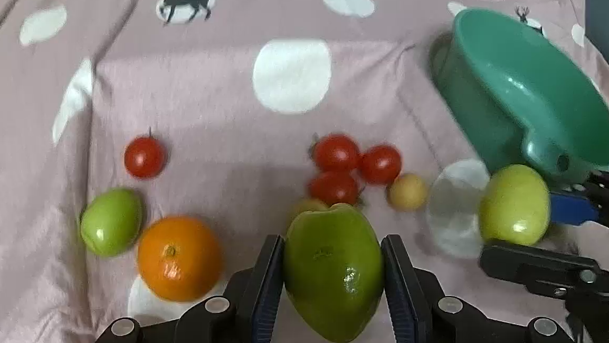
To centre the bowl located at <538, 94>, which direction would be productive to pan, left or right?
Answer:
right
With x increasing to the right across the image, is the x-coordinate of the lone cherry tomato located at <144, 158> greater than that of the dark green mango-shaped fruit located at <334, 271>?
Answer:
no
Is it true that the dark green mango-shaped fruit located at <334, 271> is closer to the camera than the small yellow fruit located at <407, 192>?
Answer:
yes
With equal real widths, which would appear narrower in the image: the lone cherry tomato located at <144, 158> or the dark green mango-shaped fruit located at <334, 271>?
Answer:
the lone cherry tomato
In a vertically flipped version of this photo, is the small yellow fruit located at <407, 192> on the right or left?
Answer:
right
